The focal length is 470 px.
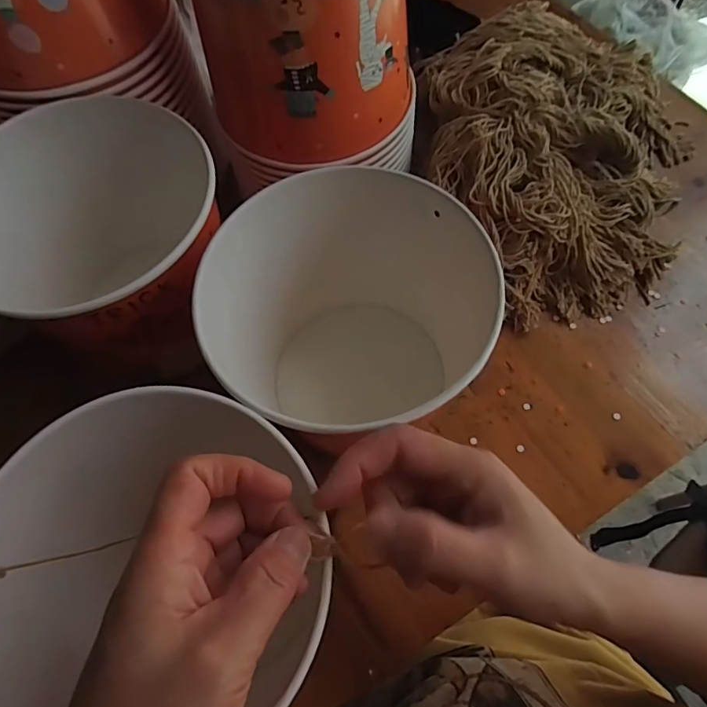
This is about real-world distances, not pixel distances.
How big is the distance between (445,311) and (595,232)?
146mm

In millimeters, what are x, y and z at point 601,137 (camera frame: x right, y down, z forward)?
(213, -184, 406)

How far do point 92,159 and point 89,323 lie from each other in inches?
5.35

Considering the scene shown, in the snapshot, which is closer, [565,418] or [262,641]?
[262,641]

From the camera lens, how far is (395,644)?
0.967 feet

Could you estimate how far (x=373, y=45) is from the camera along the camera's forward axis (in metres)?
0.310

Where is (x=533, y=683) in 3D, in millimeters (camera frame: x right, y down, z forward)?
(118, 215, 289)

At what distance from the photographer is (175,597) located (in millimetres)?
152

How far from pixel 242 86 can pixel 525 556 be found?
0.331 meters

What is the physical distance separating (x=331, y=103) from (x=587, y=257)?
0.227 meters

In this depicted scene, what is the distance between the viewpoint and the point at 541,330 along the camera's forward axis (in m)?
0.379

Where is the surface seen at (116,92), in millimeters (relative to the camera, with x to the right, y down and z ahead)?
(-159, -175, 333)

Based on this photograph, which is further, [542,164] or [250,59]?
[542,164]

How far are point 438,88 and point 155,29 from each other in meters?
0.224

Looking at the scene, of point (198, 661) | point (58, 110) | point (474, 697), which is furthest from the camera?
point (58, 110)

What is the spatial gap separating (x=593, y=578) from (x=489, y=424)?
0.528 feet

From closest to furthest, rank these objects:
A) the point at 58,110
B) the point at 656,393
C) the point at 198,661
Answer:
the point at 198,661, the point at 58,110, the point at 656,393

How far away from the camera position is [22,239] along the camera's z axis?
1.036 ft

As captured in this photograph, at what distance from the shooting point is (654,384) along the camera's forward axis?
358mm

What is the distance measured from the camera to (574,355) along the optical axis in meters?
0.372

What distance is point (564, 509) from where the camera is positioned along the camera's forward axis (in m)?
0.323

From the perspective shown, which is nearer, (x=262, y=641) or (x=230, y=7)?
(x=262, y=641)

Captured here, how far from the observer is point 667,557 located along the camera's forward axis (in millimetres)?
558
